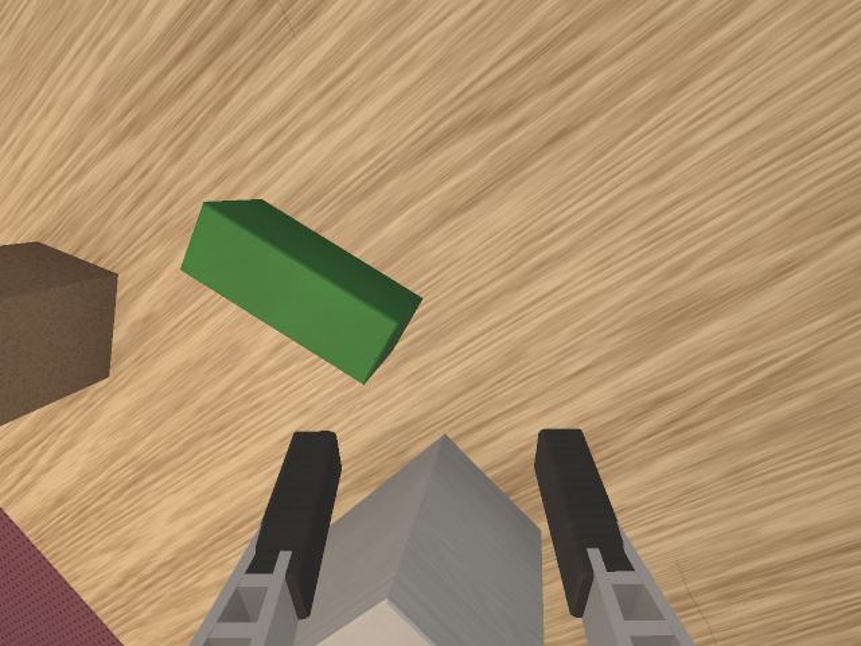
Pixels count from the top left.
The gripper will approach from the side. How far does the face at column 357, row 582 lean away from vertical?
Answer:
0 degrees
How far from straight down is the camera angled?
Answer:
20 degrees
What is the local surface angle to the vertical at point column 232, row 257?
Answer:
90 degrees
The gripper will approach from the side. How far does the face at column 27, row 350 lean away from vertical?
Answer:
0 degrees
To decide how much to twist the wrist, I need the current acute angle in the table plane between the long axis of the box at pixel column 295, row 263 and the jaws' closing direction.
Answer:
31 degrees
